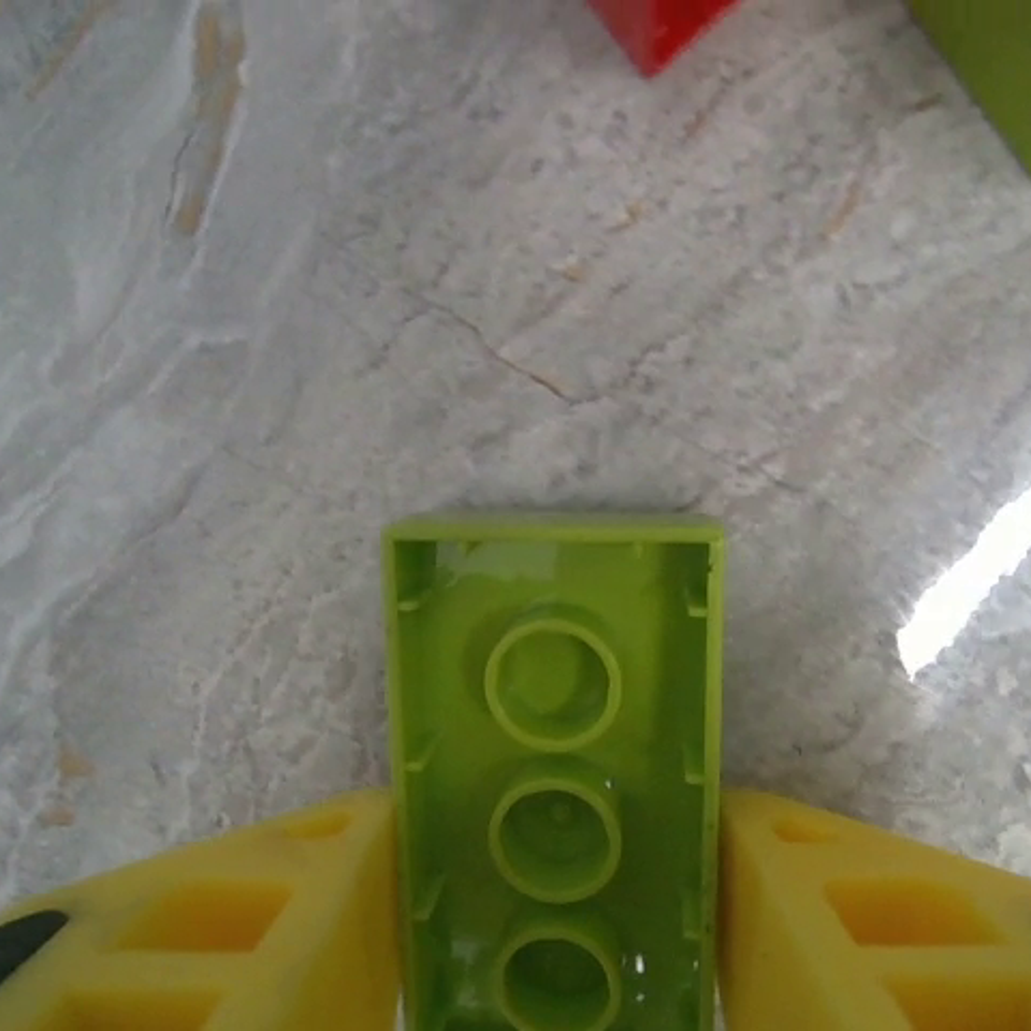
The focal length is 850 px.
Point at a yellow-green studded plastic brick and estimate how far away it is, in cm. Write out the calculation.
Pixel: (550, 639)
Opposite edges: (394, 772), (718, 772)
Apparent size = 718 - 394 = 324 px
Actual size ≈ 3.2 cm
Distance = focal length × actual size / apparent size = 850 × 3.2 / 324 = 8.4 cm
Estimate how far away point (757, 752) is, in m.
0.091
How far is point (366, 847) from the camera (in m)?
0.076
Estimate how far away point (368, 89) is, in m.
0.086
